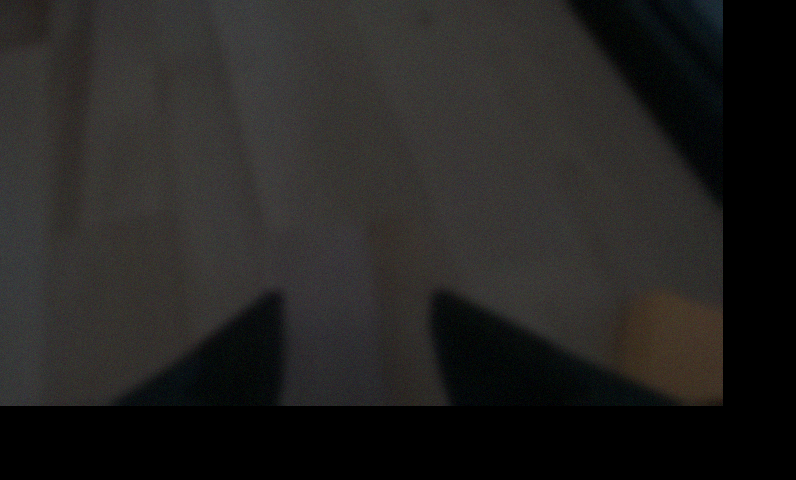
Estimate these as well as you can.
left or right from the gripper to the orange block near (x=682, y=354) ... Right.
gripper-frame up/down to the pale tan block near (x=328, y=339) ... Down by 2.4 centimeters.
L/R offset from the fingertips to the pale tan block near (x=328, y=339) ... Left by 0.8 centimeters.
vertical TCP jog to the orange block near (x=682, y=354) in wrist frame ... Down by 1.7 centimeters.
